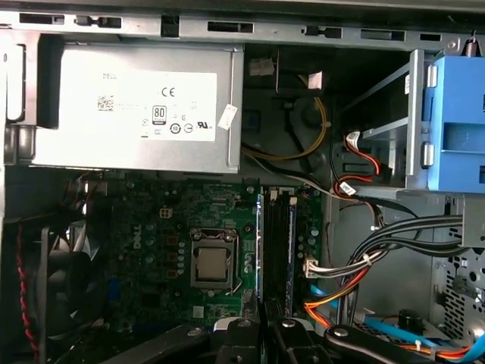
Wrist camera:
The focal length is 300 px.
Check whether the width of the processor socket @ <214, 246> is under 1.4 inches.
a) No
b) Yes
a
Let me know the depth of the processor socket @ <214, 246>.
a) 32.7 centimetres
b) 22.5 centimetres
a
